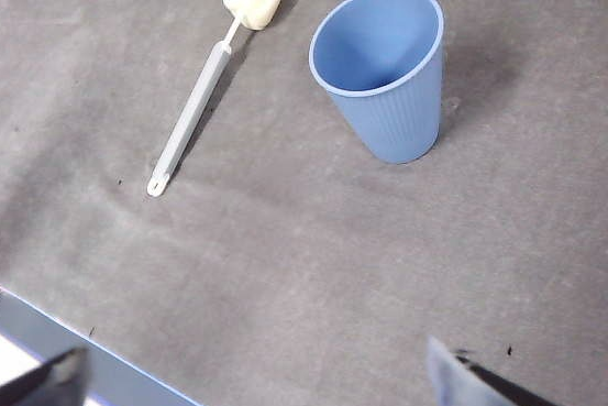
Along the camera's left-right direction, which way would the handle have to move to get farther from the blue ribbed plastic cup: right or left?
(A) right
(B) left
(B) left
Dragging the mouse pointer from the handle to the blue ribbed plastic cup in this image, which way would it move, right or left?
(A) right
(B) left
(A) right
